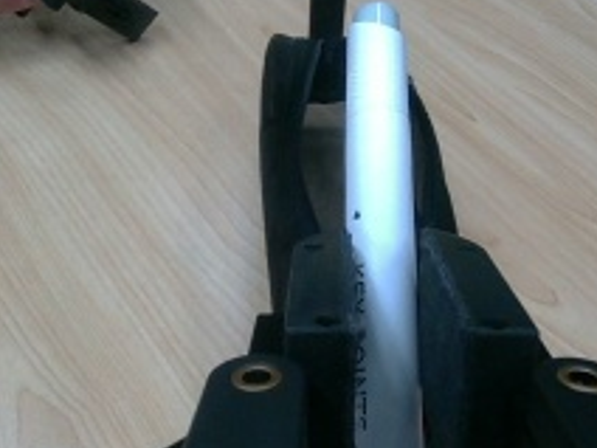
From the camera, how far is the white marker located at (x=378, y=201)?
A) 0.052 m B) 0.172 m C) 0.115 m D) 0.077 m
C
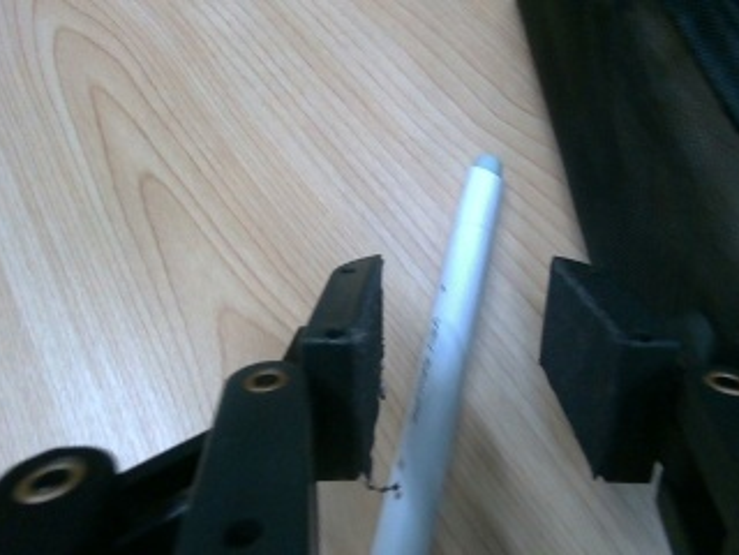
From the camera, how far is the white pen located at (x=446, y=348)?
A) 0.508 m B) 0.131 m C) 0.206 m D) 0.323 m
B
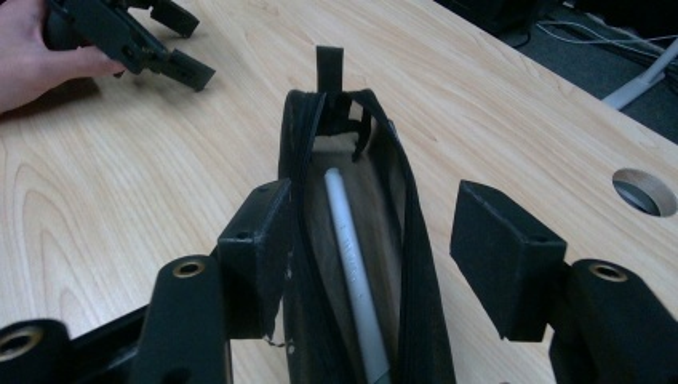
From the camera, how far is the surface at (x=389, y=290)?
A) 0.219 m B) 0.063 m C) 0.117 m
A
